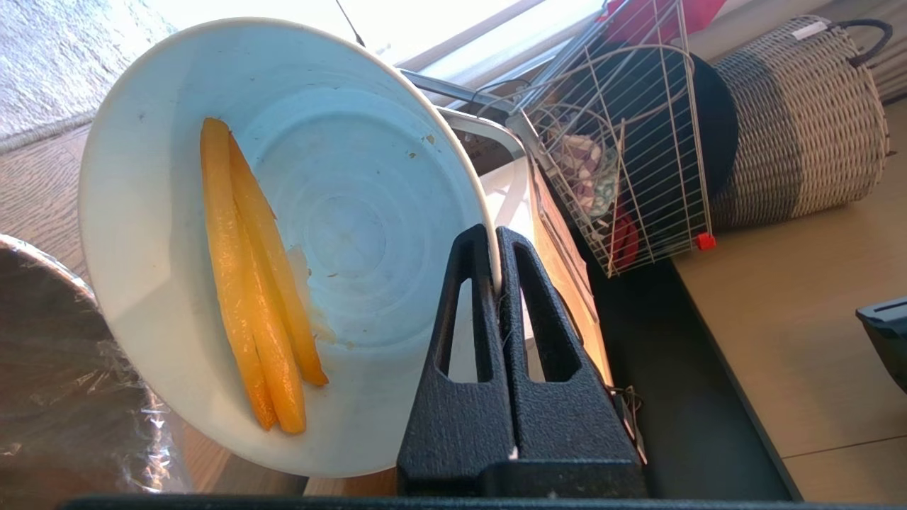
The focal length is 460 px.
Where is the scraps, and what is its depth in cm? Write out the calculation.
Location: (256, 283)
Opposite edges: (201, 127), (301, 432)
Span in pixels = sqrt((301 - 201)**2 + (432 - 127)**2) = 321 px
True span ~ 10.3 cm
Distance from the camera = focal length * true span / span in pixels = 460 * 10.3 / 321 = 14.8 cm
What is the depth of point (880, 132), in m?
0.82
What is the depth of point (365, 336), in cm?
17.4
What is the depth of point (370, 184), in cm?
16.1
